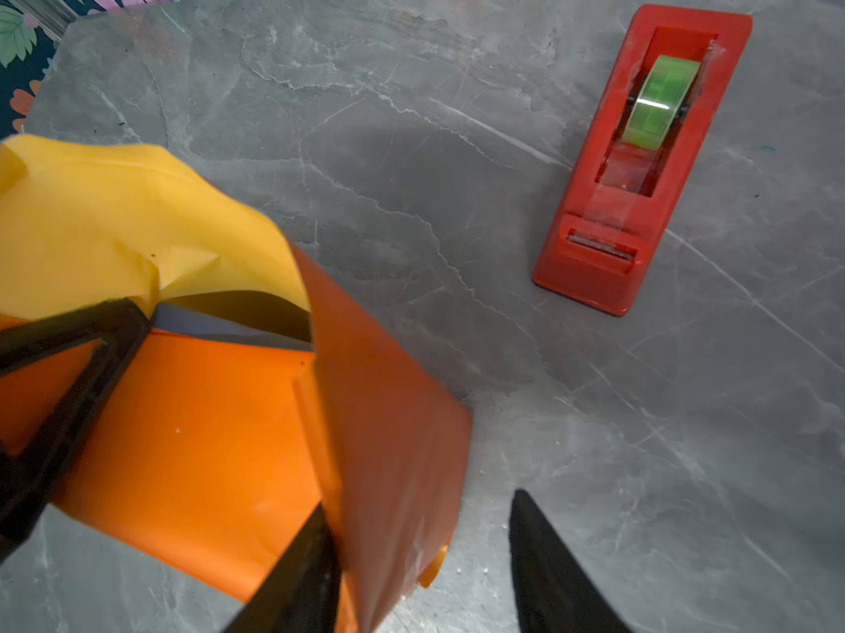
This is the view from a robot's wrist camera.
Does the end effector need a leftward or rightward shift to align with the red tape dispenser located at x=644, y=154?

right

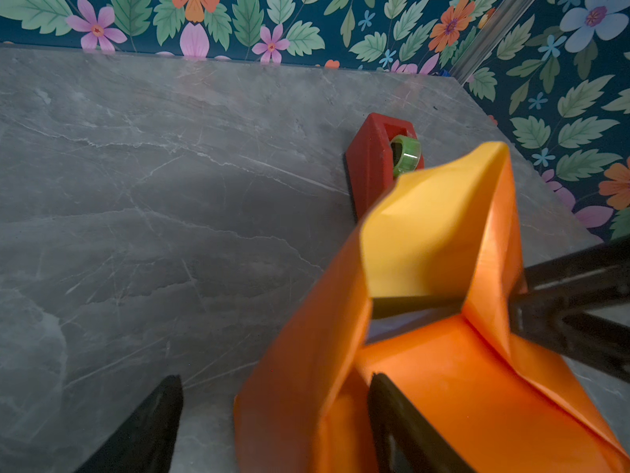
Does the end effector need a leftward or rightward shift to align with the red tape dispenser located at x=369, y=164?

right

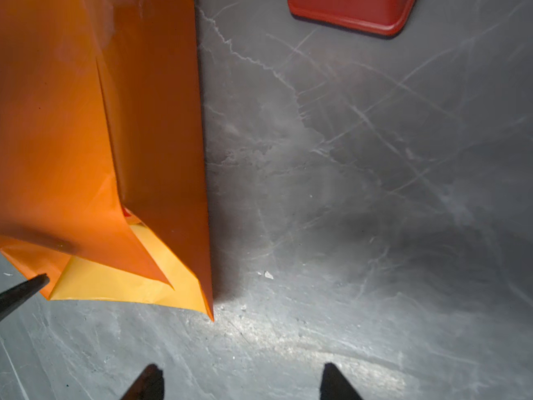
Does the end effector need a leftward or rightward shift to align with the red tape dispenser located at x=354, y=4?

right

